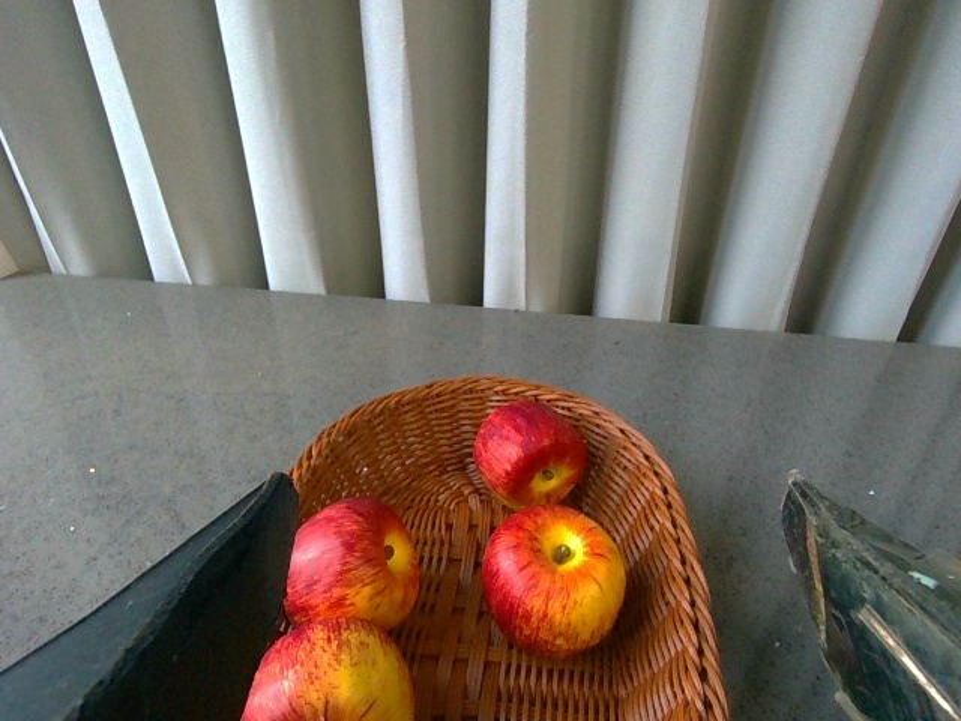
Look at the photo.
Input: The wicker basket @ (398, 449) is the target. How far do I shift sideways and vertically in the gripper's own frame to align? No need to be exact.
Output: 7 centimetres left, 20 centimetres down
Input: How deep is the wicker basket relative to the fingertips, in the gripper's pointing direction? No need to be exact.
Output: Approx. 27 centimetres
